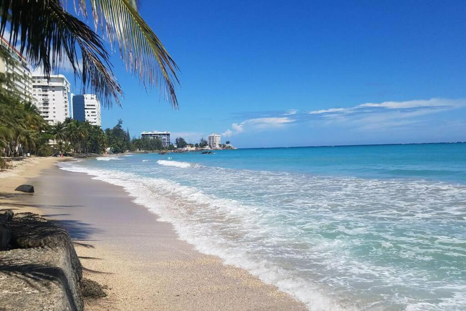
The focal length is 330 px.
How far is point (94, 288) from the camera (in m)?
3.21
